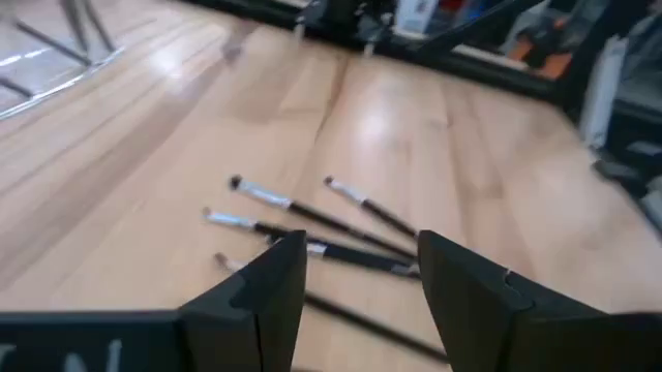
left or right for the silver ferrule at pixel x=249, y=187 left
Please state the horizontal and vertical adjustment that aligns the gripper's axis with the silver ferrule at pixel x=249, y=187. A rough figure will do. left by 3 in, down by 1 in
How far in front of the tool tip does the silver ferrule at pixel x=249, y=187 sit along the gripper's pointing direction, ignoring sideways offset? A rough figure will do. 5 in
